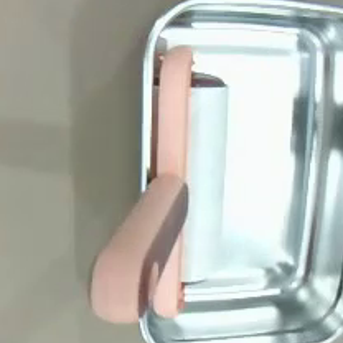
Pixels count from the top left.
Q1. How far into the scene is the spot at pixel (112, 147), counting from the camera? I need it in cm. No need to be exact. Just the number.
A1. 33

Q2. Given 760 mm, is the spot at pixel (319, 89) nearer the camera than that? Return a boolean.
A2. true

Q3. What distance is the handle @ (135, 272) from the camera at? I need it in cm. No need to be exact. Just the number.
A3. 18

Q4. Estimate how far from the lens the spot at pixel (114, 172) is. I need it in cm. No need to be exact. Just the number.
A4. 33

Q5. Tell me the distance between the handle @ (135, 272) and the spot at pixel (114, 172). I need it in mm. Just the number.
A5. 159

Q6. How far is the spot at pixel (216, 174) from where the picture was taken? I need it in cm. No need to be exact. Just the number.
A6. 30

